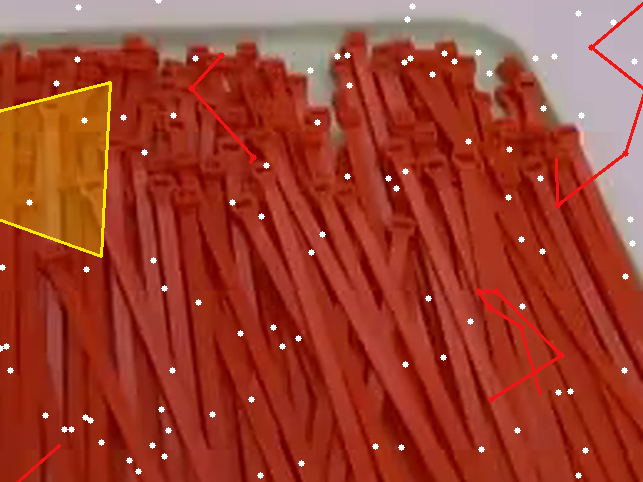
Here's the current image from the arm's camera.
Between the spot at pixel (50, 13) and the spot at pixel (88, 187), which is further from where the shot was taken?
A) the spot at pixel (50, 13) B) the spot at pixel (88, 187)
A)
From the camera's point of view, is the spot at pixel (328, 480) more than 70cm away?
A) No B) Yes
A)
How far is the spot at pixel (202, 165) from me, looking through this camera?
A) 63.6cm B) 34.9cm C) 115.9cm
B)
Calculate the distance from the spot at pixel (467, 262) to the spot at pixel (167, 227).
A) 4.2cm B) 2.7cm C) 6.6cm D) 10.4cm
D)
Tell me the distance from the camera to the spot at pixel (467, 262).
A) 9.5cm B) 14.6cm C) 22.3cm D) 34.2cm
D)
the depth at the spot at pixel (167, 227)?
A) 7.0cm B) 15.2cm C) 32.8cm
C)
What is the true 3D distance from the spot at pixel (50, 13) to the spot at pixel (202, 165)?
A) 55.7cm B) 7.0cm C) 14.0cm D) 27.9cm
C)
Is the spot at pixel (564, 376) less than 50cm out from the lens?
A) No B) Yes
B)
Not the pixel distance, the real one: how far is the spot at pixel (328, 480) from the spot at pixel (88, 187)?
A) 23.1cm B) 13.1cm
B)
